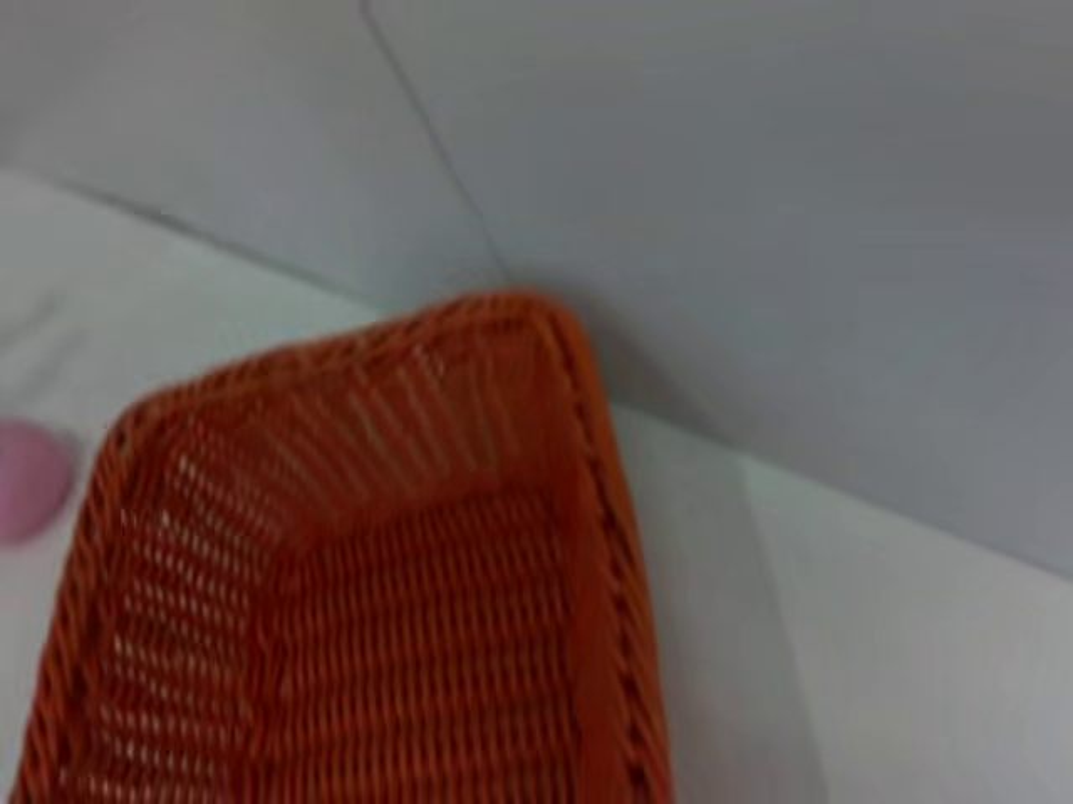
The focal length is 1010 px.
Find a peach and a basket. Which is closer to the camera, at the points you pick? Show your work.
Peach: pixel (25, 478), depth ≈ 51.0 cm
Basket: pixel (419, 587), depth ≈ 43.5 cm
Comparison: 43.5 < 51.0
Answer: basket
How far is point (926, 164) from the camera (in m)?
0.238
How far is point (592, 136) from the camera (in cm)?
30.3
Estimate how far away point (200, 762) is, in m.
0.402
